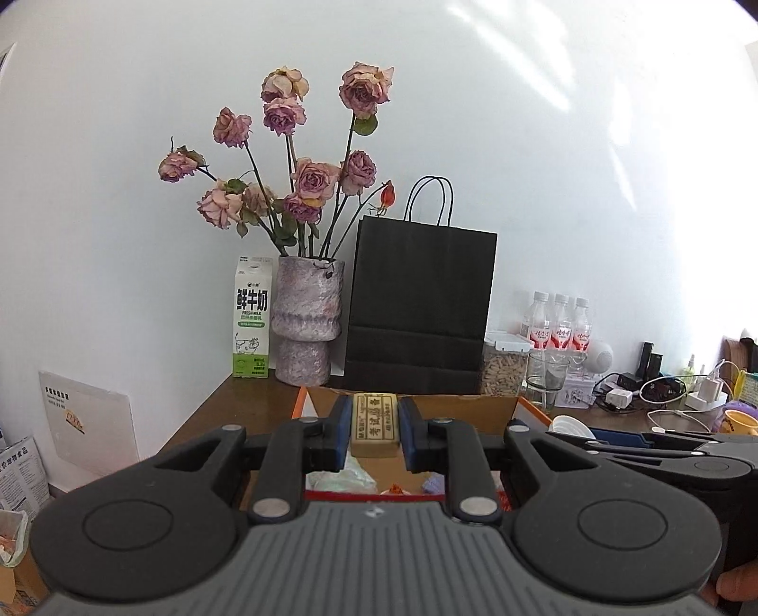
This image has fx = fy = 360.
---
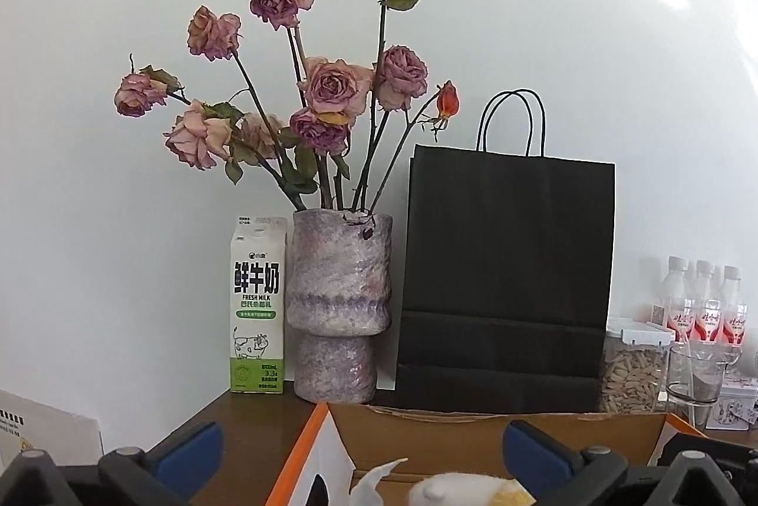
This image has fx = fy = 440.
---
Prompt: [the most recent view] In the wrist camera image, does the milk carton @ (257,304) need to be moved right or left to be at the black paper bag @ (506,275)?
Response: right

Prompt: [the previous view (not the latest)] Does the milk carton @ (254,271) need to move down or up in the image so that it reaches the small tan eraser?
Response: down

